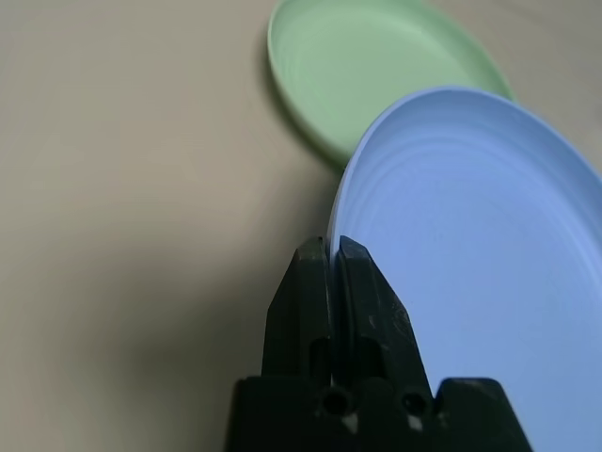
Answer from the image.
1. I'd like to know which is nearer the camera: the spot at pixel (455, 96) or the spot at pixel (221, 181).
spot at pixel (455, 96)
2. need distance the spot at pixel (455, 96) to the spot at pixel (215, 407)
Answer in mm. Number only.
174
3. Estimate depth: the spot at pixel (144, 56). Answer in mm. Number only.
232
